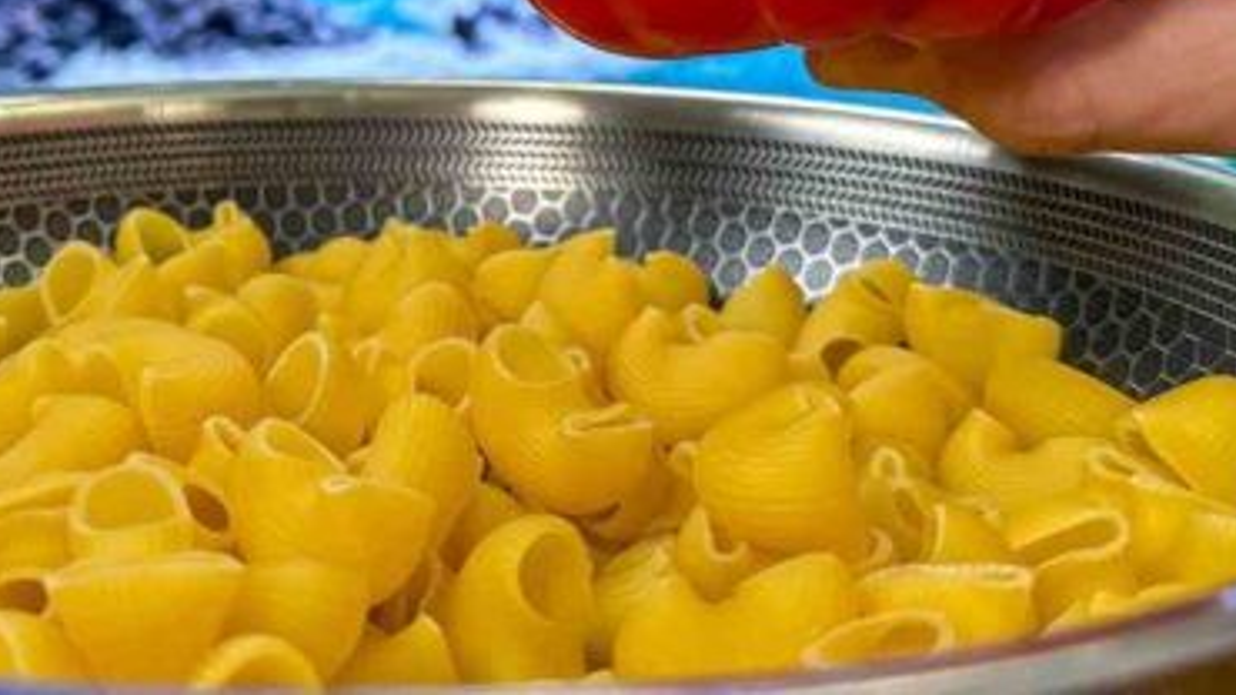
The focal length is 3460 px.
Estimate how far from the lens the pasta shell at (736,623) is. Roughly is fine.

41 cm.

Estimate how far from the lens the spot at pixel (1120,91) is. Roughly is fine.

45 cm.

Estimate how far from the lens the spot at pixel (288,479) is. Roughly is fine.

42 cm.

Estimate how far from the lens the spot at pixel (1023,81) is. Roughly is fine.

46 cm.

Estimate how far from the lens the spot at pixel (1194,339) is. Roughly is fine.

51 cm.

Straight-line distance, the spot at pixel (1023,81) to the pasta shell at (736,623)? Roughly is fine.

9 cm.

